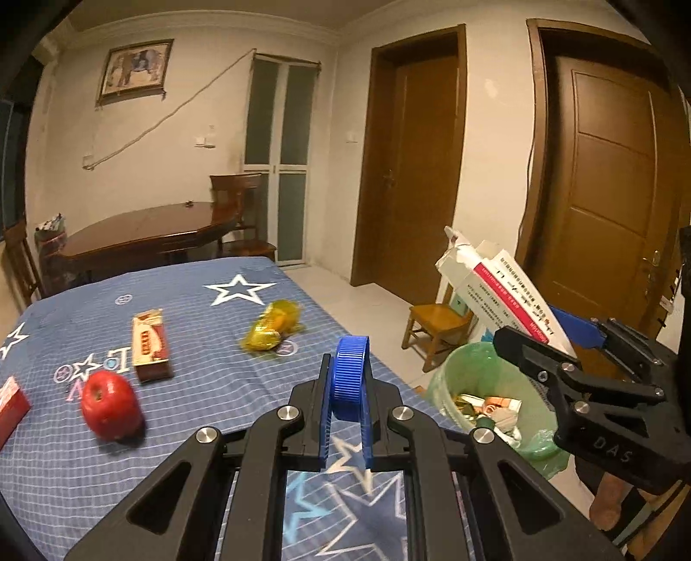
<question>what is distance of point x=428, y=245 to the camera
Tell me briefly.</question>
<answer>I'd say 184.5 cm.</answer>
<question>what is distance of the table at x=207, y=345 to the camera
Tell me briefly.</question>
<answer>I'd say 35.7 cm.</answer>
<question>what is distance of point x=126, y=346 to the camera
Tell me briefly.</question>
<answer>I'd say 31.2 cm.</answer>
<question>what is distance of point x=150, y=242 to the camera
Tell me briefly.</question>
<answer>I'd say 83.4 cm.</answer>
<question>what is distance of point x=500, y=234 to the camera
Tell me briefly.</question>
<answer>I'd say 118.5 cm.</answer>
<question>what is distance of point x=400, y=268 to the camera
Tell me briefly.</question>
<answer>I'd say 212.0 cm.</answer>
